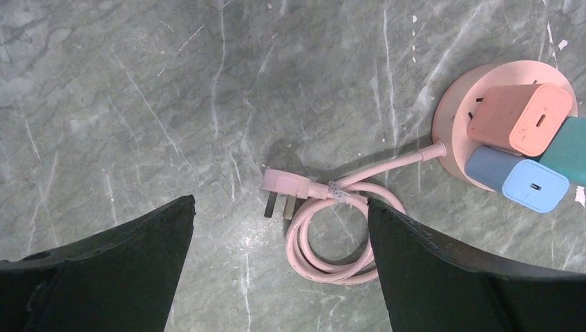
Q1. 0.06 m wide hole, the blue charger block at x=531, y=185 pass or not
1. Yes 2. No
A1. 1.

